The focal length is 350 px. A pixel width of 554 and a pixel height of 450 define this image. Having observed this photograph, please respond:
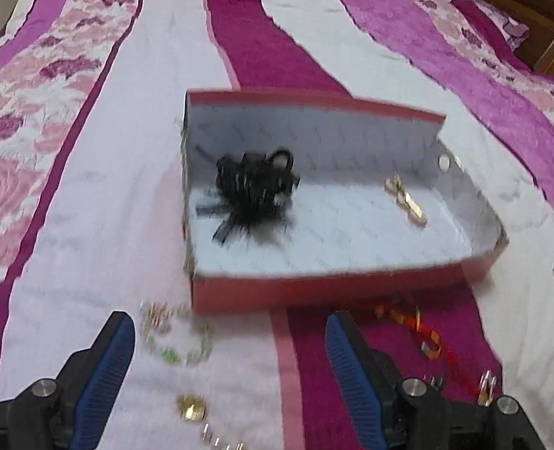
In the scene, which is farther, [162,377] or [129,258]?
[129,258]

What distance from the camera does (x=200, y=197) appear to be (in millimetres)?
294

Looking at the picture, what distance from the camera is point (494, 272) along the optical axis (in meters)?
0.288

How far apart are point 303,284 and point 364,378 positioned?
0.412 ft

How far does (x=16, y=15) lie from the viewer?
0.713 meters

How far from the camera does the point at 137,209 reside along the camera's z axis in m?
0.273

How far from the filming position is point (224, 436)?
0.168 m

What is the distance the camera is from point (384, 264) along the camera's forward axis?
0.275m

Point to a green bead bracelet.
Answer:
[175,338]

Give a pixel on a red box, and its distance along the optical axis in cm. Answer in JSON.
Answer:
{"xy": [321, 283], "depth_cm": 21.0}

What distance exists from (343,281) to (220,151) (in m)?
0.171

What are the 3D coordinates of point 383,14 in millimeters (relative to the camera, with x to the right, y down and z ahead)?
(387, -706, 978)

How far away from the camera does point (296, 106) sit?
29.4cm

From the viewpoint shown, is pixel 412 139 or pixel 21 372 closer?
pixel 21 372

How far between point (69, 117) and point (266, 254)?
0.972 ft

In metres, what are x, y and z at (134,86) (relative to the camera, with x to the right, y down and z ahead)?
(-0.194, -0.197, 0.428)

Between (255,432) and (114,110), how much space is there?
37.9 cm

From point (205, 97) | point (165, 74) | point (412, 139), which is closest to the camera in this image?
point (205, 97)

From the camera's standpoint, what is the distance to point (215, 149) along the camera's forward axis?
0.308 meters
